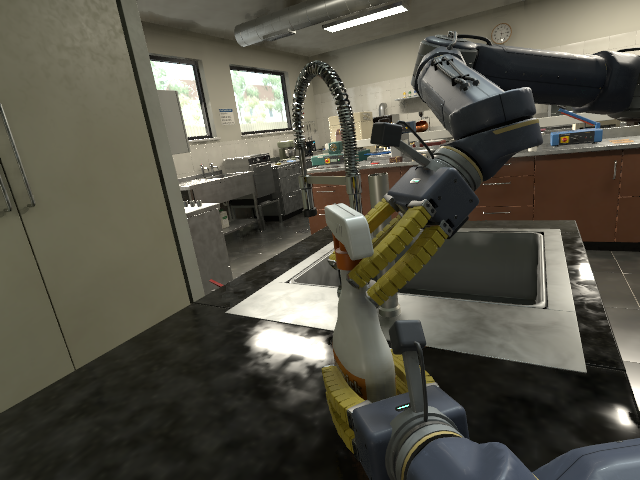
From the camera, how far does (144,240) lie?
166.4cm

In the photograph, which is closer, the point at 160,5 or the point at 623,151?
the point at 623,151

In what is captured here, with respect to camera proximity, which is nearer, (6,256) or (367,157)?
(6,256)

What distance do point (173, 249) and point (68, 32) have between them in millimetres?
947

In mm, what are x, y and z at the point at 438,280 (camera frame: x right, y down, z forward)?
(397, 136, 1240)

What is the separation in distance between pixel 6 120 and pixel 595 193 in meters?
3.750

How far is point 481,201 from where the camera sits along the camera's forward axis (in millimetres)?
3476

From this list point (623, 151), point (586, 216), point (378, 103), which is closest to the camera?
point (623, 151)

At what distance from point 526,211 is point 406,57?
4647 millimetres

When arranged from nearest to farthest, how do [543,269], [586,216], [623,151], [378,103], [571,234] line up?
[543,269] < [571,234] < [623,151] < [586,216] < [378,103]

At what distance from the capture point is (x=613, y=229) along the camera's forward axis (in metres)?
3.048

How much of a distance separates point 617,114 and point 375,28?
6.332 meters

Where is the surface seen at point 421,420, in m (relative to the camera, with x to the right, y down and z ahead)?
(0.082, 0.145, 0.298)

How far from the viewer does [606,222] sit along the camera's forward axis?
3057 millimetres

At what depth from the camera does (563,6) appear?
5.525 m

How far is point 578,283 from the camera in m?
0.737

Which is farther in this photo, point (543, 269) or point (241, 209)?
point (241, 209)

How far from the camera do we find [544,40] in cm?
575.1

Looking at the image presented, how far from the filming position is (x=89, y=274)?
4.791ft

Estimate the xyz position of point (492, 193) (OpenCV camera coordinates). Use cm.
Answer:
(159.0, -42.9, 340.9)

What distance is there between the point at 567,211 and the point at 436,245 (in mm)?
3436

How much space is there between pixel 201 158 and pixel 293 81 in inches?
117.42

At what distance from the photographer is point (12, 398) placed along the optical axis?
125.2 centimetres
